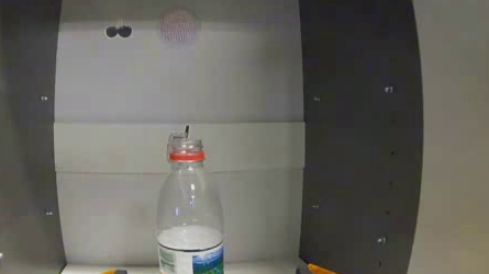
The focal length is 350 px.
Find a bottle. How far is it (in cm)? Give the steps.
Pixel: (191, 209)
Edge pixels: (157, 233), (221, 230)
Apparent size = √((221 - 157)² + (233 - 230)²) = 64 px
Actual size ≈ 5.6 cm
Depth = focal length · actual size / apparent size = 350 · 5.6 / 64 = 30.6 cm
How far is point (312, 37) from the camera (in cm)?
46.0
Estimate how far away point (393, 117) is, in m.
0.28
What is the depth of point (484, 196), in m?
0.17
